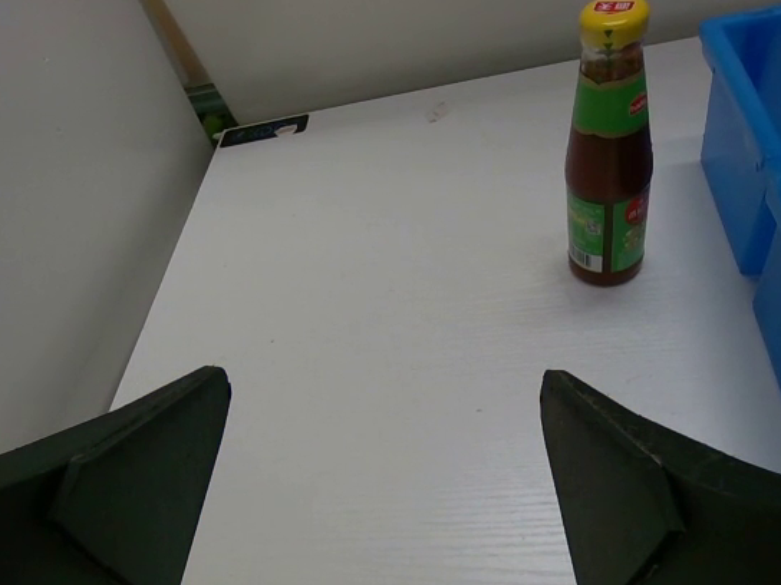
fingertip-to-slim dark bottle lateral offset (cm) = 12.5 to the right
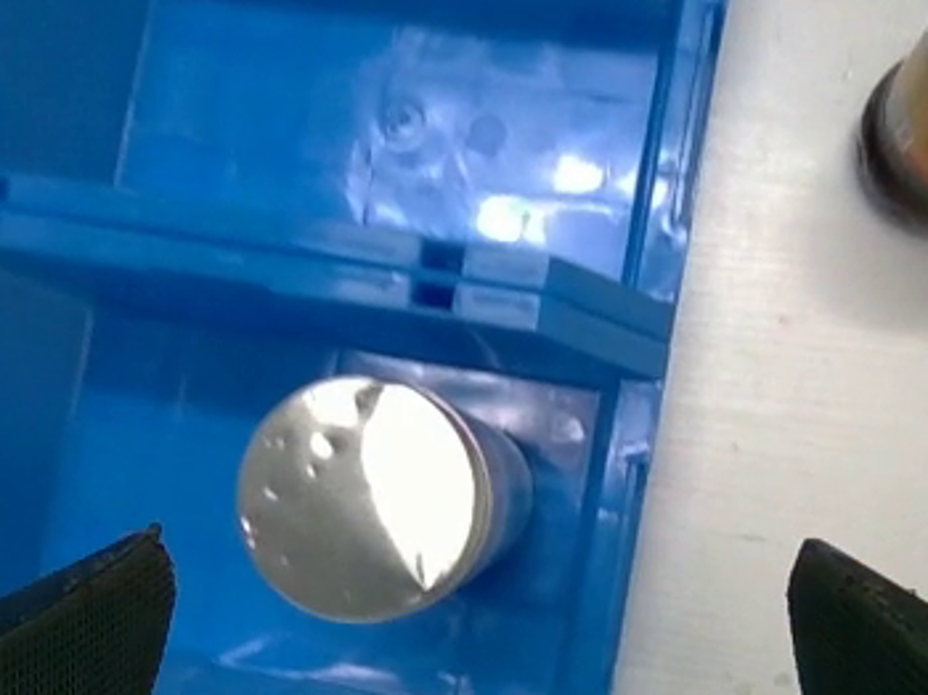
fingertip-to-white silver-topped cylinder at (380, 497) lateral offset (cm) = 2.6 to the left
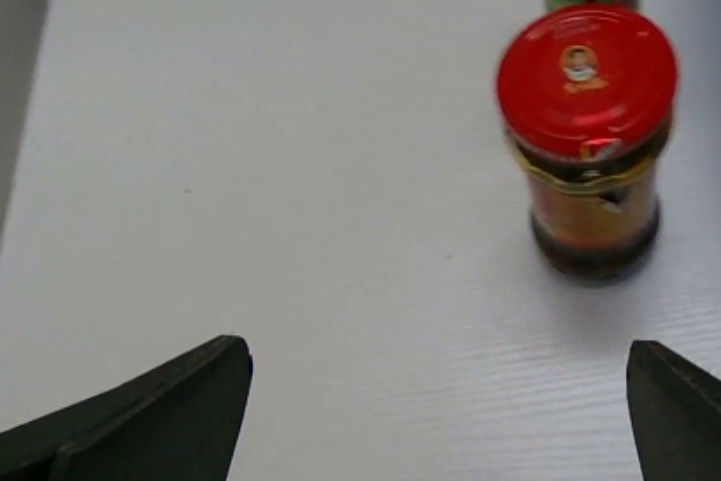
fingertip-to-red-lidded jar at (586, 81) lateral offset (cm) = 5.0 to the right
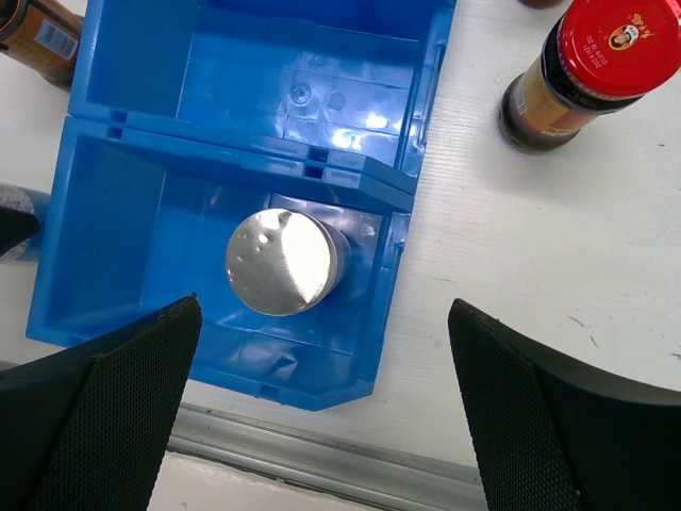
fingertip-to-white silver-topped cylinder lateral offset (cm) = 2.2 to the left
